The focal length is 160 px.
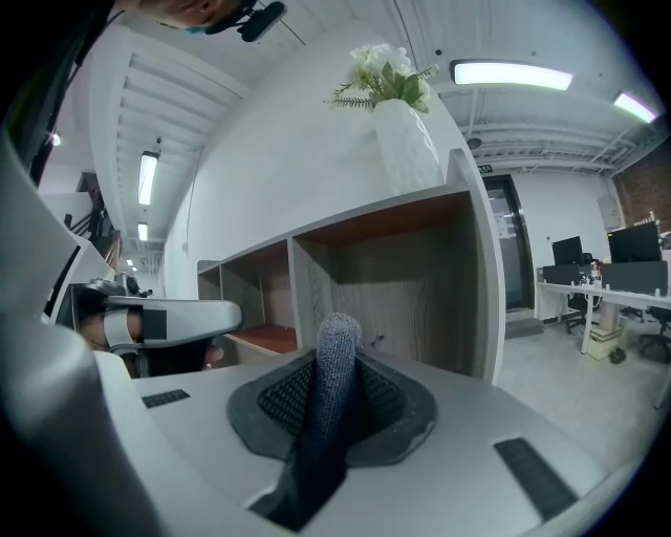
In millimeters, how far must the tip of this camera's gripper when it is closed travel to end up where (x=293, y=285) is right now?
146

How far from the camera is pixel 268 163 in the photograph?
1.650ft

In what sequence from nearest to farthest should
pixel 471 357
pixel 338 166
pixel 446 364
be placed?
1. pixel 471 357
2. pixel 446 364
3. pixel 338 166

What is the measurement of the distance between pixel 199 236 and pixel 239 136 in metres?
0.716

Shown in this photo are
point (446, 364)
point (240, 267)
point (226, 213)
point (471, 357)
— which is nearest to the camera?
point (471, 357)

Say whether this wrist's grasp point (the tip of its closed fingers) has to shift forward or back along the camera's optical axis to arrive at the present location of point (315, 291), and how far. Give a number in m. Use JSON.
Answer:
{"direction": "forward", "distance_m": 0.173}

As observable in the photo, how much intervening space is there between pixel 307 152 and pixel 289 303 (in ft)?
1.477

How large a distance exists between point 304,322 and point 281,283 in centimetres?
23.5

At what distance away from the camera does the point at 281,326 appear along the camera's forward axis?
17.73 inches

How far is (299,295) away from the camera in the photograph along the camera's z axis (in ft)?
0.790

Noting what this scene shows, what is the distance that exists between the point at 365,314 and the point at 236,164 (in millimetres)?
926

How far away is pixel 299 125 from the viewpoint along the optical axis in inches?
17.09

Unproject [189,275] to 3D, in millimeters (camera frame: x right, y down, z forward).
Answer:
(-1260, 56, 1066)

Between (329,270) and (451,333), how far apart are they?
0.264 meters

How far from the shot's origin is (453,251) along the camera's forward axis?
0.773ft

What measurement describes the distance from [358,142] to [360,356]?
443 millimetres

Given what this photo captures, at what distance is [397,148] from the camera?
0.167 metres

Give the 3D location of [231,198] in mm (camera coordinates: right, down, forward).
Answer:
(-508, -339, 646)

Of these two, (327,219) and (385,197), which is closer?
(327,219)

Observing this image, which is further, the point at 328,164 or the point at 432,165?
the point at 328,164

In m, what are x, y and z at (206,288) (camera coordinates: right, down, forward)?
(-0.557, 0.086, 0.561)

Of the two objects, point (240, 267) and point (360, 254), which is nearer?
point (360, 254)

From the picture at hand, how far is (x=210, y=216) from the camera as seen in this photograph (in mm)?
801

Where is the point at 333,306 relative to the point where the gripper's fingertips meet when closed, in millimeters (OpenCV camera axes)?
(2, 27, 220)

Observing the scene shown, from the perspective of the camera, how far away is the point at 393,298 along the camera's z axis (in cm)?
29.1

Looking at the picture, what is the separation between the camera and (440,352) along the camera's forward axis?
0.244 meters

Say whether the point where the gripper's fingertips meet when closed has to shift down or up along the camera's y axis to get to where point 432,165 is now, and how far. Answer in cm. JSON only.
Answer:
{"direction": "up", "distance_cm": 17.0}
